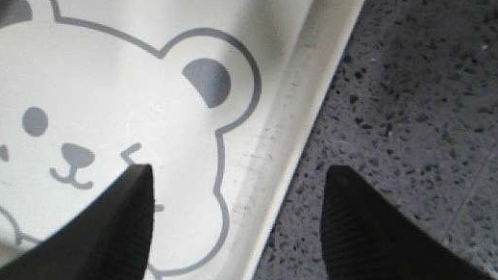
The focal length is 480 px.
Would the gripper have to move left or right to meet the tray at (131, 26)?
Left
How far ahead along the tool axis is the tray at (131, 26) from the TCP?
Approximately 5 centimeters
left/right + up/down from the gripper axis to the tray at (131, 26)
Left 4 centimeters / up 3 centimeters
